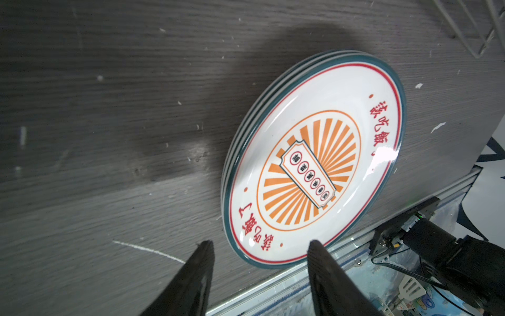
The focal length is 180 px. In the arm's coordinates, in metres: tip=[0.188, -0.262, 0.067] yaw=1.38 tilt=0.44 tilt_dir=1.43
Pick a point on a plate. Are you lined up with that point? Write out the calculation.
Plate: pixel (307, 172)
Going straight down, the gripper lands at: (236, 210)
Error right in the image ~ 0.067 m
Error up in the image ~ 0.006 m
Image right, in the arm's axes = (cos(yaw), sin(yaw)) = (cos(1.38), sin(1.38)) = (0.190, 0.982)
Image up, in the arm's axes = (-sin(yaw), cos(yaw)) = (-0.982, 0.190)
Move = error right * image right + error up * image up = 0.067 * (0.190, 0.982) + 0.006 * (-0.982, 0.190) = (0.007, 0.067) m
Goal = tip + move = (0.188, -0.262) + (0.007, 0.067) = (0.195, -0.195) m
Length of the move = sqrt(0.007**2 + 0.067**2) = 0.067 m
Lined up (within 0.02 m)? 0.067 >= 0.02, so no
